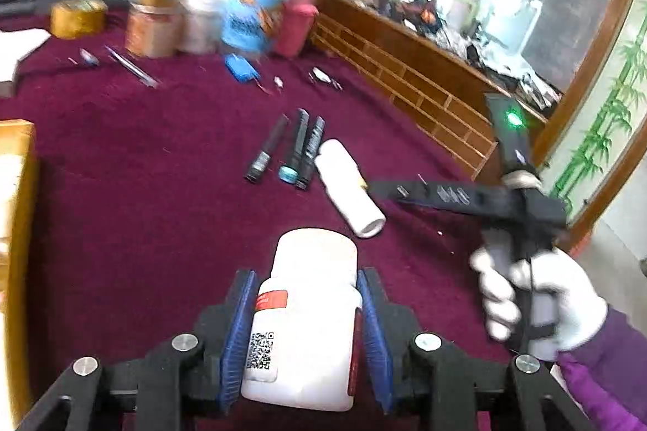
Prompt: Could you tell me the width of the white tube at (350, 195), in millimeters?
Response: That'd be about 41 millimeters.

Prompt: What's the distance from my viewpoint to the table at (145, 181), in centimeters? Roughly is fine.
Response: About 27 centimeters from the camera.

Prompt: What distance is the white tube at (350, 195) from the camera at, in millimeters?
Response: 318 millimeters, roughly.

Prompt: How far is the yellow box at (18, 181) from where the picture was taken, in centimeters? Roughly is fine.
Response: I'd estimate 17 centimeters.

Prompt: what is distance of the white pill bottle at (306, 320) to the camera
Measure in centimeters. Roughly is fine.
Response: Depth: 9 centimeters.

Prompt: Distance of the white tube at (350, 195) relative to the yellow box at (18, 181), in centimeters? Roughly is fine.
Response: Close to 28 centimeters.

